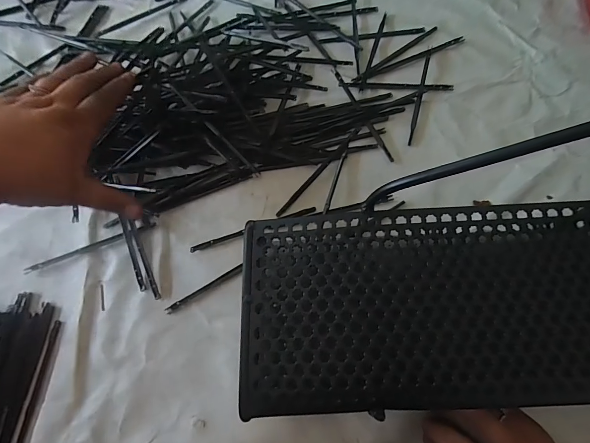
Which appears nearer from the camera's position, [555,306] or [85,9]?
[555,306]

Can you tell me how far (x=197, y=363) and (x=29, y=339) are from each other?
0.162 metres

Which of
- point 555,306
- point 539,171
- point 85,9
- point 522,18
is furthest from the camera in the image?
point 85,9

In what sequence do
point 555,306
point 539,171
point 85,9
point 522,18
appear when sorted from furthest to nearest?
point 85,9
point 522,18
point 539,171
point 555,306

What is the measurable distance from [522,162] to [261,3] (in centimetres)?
38.6

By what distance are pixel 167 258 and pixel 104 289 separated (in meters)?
0.068

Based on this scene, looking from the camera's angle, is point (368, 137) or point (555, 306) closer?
point (555, 306)

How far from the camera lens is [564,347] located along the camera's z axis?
0.734 ft

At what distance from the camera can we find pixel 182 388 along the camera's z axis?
333 mm

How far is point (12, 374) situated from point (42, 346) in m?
0.030

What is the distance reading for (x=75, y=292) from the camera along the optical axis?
369 millimetres

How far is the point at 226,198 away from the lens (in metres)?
0.386

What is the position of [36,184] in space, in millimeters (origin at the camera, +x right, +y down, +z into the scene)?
(-191, -27, 275)

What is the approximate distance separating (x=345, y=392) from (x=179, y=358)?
7.13 inches

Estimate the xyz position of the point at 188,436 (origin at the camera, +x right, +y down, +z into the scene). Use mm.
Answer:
(-94, 193, 317)

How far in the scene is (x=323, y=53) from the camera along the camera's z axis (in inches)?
16.66

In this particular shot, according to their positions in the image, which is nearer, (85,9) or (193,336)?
(193,336)

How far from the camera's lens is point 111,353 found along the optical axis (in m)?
0.350

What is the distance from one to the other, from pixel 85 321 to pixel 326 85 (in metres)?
0.360

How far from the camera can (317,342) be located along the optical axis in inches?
9.75

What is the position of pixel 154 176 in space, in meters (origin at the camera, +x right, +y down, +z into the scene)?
(-0.153, -0.050, 0.393)

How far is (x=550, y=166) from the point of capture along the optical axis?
346 mm

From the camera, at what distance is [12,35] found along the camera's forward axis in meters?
0.486
